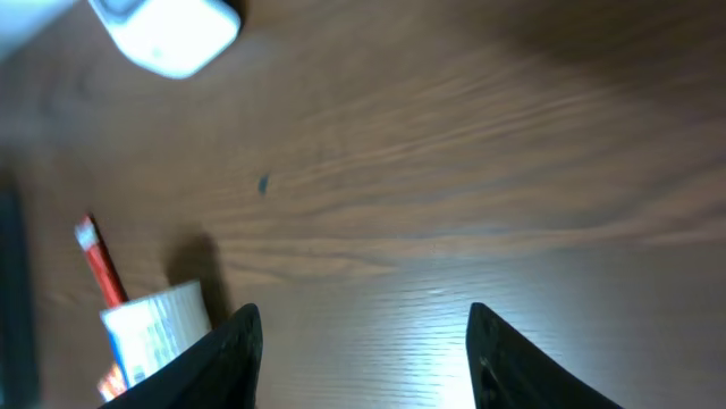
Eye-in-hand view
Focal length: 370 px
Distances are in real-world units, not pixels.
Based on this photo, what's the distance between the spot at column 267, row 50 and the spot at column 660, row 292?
roughly 12.4 inches

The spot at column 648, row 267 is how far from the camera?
roughly 7.8 inches

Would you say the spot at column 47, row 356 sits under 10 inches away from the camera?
no

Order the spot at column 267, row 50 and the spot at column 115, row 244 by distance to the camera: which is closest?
the spot at column 267, row 50

